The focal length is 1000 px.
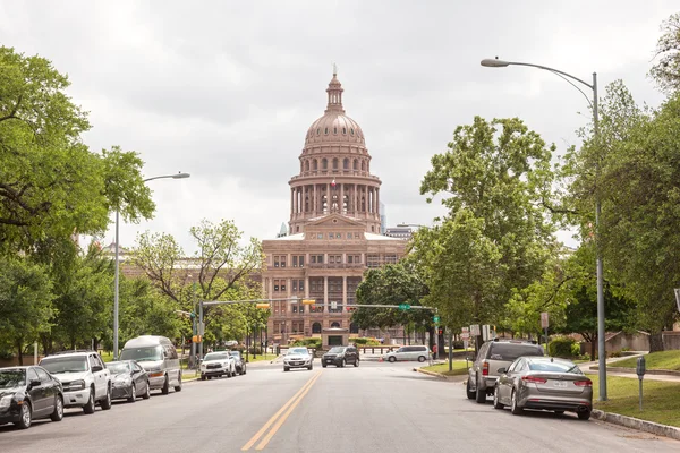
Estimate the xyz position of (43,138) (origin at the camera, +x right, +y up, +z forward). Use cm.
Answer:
(-759, 225, 2570)

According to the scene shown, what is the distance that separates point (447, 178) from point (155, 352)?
21.4 m

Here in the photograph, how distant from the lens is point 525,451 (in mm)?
14805

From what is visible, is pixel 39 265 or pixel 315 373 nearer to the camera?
pixel 39 265

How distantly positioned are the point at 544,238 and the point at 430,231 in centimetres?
613

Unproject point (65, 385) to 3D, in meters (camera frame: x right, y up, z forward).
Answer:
(-7.45, -4.32, 27.19)

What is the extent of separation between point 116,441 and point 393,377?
119 feet

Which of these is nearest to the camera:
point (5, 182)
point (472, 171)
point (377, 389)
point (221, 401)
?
point (5, 182)

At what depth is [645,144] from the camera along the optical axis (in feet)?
71.8

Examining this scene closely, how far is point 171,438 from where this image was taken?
17047 millimetres

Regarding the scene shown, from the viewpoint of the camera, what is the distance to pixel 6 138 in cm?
2216

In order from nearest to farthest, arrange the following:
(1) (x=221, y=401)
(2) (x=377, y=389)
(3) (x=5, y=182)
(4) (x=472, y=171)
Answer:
(3) (x=5, y=182) → (1) (x=221, y=401) → (2) (x=377, y=389) → (4) (x=472, y=171)

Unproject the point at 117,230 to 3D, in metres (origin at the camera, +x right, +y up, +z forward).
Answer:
(-9.64, -0.17, 43.41)

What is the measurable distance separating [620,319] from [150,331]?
3767 cm

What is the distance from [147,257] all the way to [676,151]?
194 feet

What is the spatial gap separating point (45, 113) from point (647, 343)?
1799 inches

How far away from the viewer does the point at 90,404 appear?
90.0 feet

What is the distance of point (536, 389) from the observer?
22672 mm

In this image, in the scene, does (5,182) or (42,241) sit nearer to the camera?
(5,182)

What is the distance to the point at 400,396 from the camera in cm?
3130

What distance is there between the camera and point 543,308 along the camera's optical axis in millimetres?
44438

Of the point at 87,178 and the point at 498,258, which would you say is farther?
the point at 498,258

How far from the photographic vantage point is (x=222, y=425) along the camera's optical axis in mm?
19734
